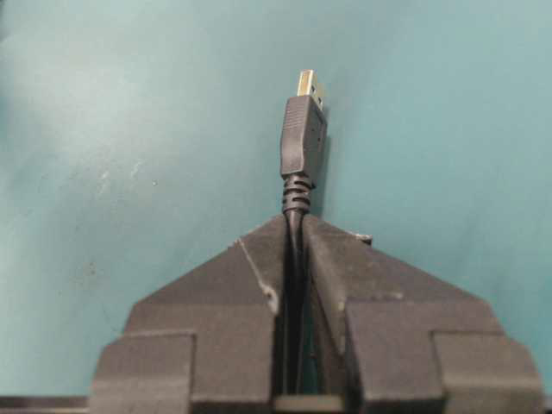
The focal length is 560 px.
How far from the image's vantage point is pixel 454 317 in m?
0.08

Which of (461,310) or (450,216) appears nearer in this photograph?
(461,310)

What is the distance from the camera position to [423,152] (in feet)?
0.54

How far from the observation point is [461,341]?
7.1cm

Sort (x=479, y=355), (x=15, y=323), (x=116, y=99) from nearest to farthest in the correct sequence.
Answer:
(x=479, y=355), (x=15, y=323), (x=116, y=99)

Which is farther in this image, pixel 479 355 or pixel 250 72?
pixel 250 72

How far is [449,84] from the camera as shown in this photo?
173 millimetres

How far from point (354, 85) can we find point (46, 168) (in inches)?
3.63

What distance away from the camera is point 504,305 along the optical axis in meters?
0.15

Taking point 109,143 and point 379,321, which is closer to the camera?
point 379,321

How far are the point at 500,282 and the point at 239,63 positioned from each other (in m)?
0.10

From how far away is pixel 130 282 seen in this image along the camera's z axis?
5.70 inches

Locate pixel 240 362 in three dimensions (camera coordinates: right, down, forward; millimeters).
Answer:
(-4, 18, 68)

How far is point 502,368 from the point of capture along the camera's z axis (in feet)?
0.22

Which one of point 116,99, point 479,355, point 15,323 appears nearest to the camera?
point 479,355

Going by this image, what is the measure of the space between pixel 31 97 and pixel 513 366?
0.482 ft

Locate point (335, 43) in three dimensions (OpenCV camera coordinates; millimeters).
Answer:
(20, -53, 175)

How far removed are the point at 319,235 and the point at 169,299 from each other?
0.161 feet

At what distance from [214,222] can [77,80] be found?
6.1 centimetres

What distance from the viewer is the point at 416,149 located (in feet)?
0.54

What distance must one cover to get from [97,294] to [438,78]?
119 millimetres

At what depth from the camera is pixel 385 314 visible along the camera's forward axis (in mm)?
77

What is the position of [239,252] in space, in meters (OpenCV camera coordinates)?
(-0.007, 0.008, 0.112)
